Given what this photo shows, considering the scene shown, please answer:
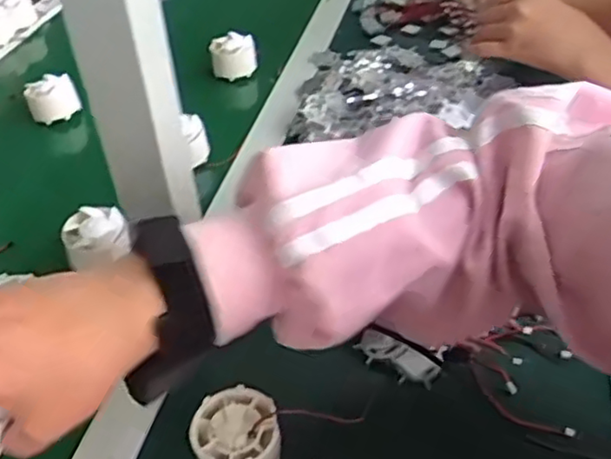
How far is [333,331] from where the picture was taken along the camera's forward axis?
0.983ft

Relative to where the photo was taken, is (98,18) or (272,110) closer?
(98,18)

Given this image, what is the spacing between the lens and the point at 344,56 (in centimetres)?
79.5

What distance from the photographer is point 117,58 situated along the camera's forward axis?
356mm

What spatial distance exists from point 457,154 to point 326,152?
6.6 cm

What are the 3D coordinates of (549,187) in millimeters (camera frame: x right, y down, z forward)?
(110, -19, 291)

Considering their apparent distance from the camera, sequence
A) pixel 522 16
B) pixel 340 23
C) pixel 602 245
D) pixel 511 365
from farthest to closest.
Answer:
pixel 340 23 > pixel 522 16 > pixel 511 365 > pixel 602 245

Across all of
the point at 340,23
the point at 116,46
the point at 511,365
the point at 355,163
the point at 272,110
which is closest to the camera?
the point at 355,163

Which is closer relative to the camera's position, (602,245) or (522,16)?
(602,245)

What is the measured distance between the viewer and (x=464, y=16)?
834 mm

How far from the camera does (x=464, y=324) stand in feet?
1.163

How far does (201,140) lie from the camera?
648mm

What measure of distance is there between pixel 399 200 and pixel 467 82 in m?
0.429

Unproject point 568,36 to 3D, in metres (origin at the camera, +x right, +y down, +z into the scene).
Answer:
(0.232, -0.171, 0.568)

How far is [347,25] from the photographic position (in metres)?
0.881

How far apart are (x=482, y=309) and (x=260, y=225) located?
13.3cm

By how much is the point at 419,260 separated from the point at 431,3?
26.98 inches

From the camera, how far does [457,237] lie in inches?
12.32

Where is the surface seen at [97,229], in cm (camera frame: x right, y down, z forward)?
(-17.2, 0.0, 52.5)

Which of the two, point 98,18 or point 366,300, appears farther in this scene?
point 98,18

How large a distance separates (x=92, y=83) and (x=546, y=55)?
41.0cm

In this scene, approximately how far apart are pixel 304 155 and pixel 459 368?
218 mm

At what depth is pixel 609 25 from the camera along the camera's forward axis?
81.3 cm
